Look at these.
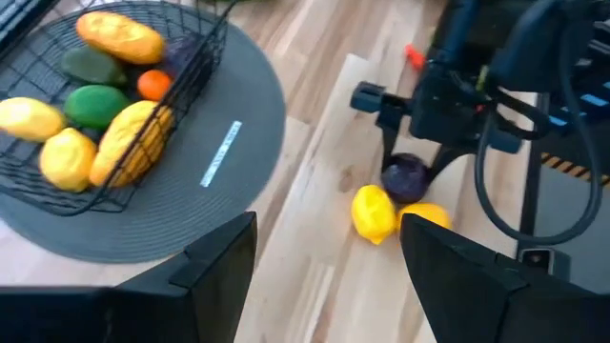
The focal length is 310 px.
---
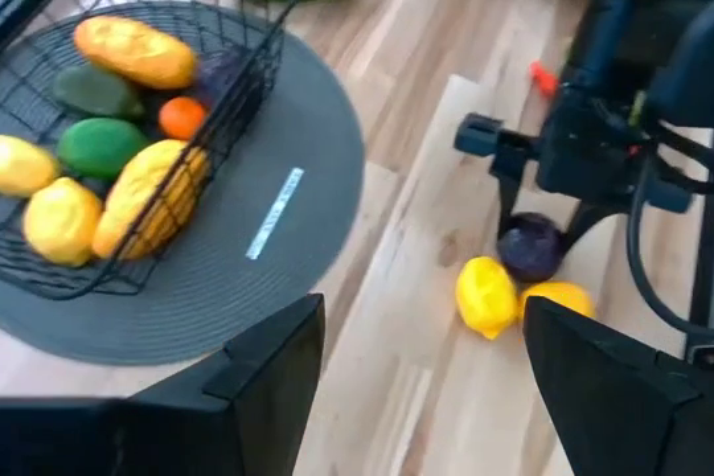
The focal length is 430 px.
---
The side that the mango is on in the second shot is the left.
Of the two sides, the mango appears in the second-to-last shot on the left.
